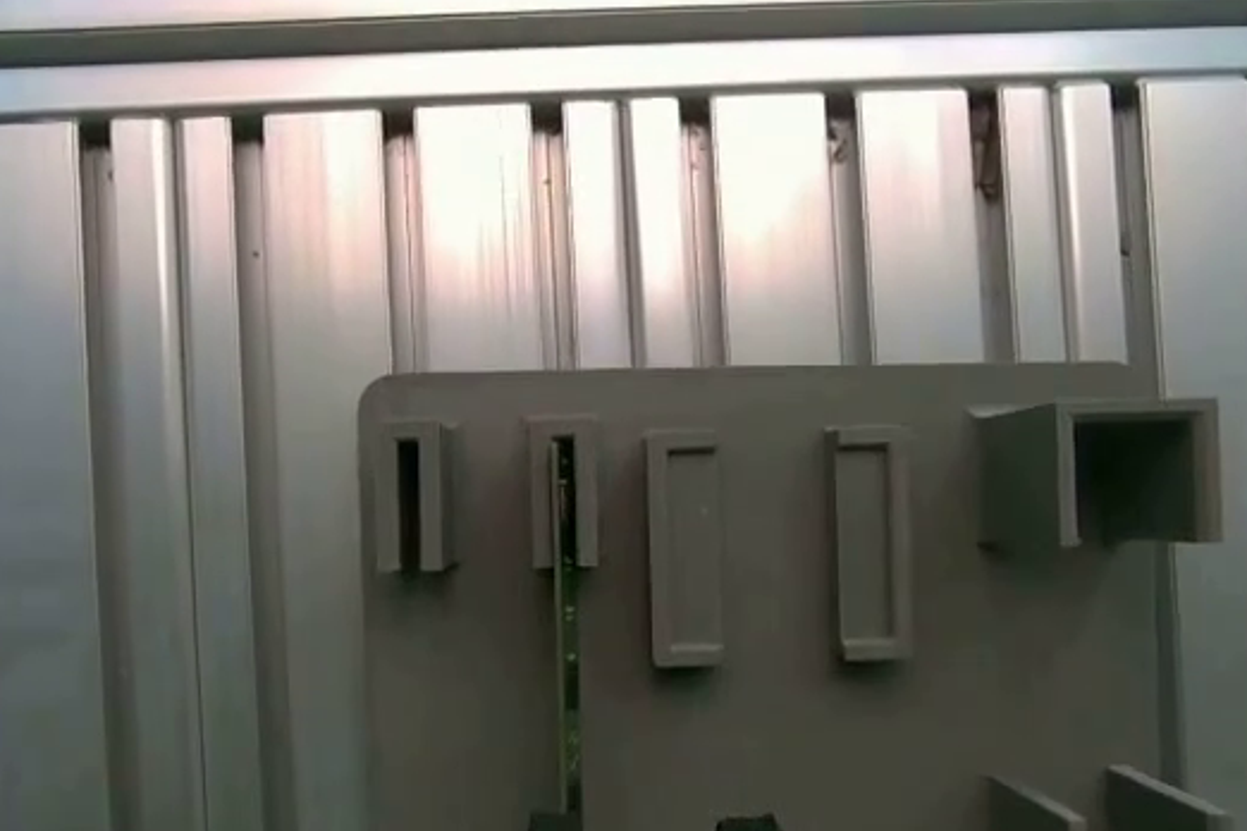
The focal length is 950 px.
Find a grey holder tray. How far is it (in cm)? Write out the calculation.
Pixel: (868, 610)
Edges: (371, 718), (1156, 695)
Span in the image = sqrt((1156 - 371)^2 + (718 - 695)^2) = 785 px
True span ≈ 20.5 cm
Depth = focal length * true span / span in the image = 950 * 20.5 / 785 = 24.8 cm
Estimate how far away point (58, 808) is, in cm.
24.3
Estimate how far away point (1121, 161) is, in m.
0.260
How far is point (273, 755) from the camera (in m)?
0.246
